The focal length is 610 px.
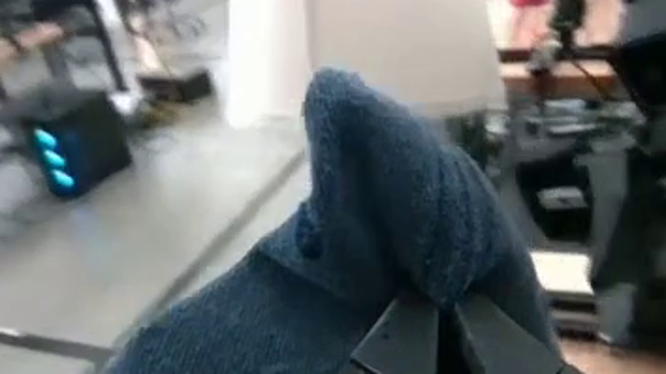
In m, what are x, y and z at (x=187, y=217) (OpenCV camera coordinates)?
(-0.785, 0.169, 3.396)

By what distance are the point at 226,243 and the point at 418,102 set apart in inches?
103.81

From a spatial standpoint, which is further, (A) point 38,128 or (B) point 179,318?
(A) point 38,128

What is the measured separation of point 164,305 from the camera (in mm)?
2640

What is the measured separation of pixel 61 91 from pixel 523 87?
3.17m

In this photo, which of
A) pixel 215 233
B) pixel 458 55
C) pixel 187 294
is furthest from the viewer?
pixel 215 233

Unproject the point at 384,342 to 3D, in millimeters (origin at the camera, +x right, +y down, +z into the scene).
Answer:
(7, 21, 80)

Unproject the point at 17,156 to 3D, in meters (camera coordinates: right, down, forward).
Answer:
(-2.066, -0.191, 4.205)

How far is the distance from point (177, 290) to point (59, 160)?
148.1 cm

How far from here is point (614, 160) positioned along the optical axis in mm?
319

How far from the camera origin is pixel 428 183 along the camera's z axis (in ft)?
0.34

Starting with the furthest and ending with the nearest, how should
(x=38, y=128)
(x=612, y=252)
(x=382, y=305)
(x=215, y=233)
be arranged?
1. (x=38, y=128)
2. (x=215, y=233)
3. (x=612, y=252)
4. (x=382, y=305)

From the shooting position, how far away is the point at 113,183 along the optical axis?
13.214 feet

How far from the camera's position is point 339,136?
10.9 cm

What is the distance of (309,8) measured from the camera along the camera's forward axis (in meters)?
0.47

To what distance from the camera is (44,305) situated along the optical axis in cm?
279.6

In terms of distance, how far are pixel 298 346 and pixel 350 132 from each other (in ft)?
0.13

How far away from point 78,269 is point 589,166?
10.133 ft

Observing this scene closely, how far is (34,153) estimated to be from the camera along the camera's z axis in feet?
12.32

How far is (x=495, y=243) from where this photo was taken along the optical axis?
0.344 ft

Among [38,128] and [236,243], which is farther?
[38,128]

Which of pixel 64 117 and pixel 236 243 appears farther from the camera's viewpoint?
pixel 64 117

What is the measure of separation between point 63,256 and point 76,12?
2.25m
